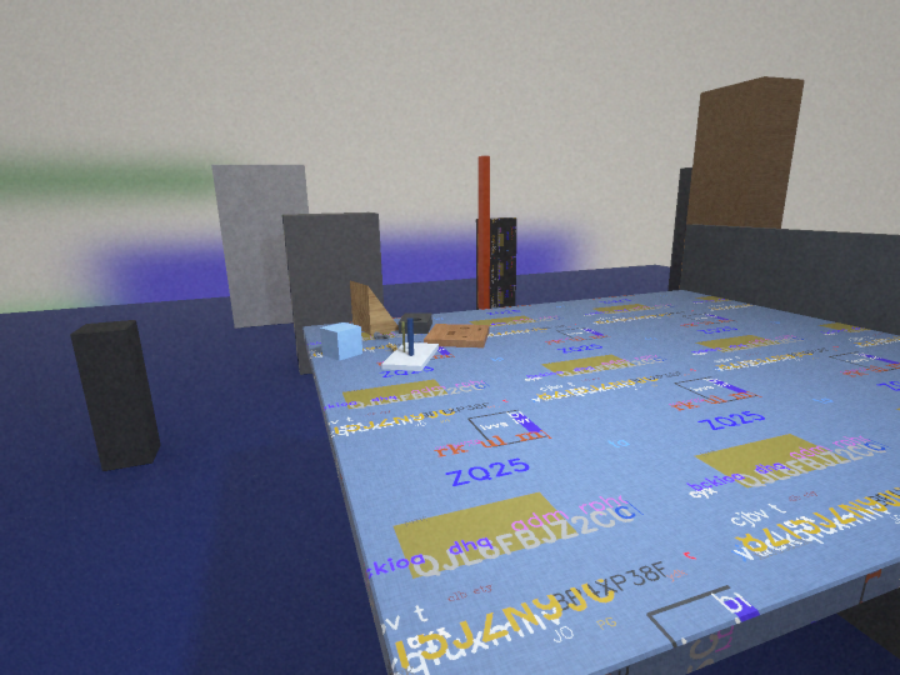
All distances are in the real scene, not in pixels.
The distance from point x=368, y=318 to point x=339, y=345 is 6.6 inches.
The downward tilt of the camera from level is 16°.
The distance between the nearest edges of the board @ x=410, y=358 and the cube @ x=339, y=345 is 2.5 inches.
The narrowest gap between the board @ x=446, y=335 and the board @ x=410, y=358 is 0.5 inches.
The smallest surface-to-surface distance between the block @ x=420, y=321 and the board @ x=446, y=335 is 0.4 inches.
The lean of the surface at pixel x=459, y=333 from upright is 89°.
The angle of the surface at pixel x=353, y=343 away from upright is 0°.
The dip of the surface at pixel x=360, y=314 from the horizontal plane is 90°.
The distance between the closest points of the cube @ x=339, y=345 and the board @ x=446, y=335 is 4.5 inches.
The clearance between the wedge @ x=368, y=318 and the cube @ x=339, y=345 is 3.8 inches.
